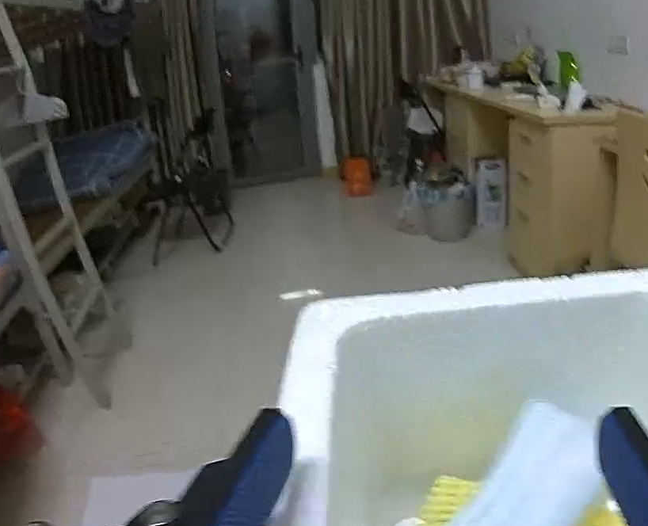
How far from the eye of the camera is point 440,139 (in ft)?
9.269

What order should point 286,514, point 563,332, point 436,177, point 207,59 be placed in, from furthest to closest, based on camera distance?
1. point 207,59
2. point 436,177
3. point 563,332
4. point 286,514

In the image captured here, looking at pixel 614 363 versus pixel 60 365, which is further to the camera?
pixel 60 365

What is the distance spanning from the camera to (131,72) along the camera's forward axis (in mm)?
2762

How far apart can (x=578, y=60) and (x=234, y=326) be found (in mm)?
2062

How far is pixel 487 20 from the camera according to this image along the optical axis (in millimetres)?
3115

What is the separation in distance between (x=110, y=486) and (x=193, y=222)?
2992mm

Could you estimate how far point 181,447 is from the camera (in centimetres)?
138.3

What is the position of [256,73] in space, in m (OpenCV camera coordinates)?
(-0.558, -1.397, 3.448)

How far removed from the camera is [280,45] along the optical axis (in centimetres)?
337.1

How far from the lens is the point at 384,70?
10.695 ft

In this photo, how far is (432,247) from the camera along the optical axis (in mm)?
2372

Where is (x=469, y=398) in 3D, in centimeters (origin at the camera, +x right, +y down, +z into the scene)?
(6.4, 6.1, 20.8)

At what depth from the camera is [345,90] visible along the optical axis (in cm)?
331.9

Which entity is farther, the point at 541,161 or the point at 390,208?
the point at 390,208

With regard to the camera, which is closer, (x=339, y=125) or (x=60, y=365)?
(x=60, y=365)

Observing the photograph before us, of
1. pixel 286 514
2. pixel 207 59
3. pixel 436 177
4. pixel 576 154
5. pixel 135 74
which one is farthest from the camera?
pixel 207 59

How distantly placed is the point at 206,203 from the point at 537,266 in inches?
85.53

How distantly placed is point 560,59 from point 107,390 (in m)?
2.533

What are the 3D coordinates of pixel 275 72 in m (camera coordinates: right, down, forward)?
(-0.415, -1.403, 3.451)

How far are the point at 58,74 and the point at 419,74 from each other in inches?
108.00

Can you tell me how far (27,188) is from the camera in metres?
2.537

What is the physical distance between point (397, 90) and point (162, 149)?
1710 millimetres
